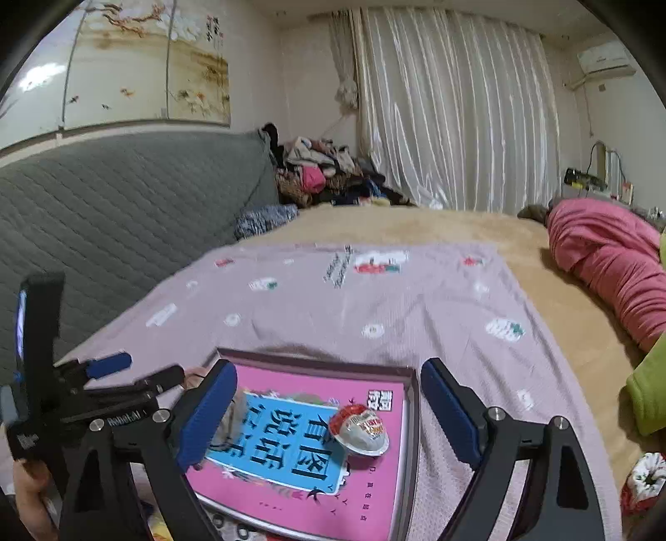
The vector from the capsule at pixel (360, 429) to the scrunchie at pixel (231, 420) has a length of 15.2 centimeters.
The point at (247, 472) has a depth from the camera of 22.1 centimeters.
The capsule at pixel (360, 429) appears at a camera distance of 22.1 centimeters.
The camera is separated from the point at (488, 164) by 190.2 centimeters.
Measured from the camera, the scrunchie at pixel (231, 420) is 25.9 centimeters away.
The point at (162, 356) appears at a camera distance of 39.8 centimeters.
Of the point at (545, 304) and the point at (430, 433), the one nearer the lens is the point at (430, 433).
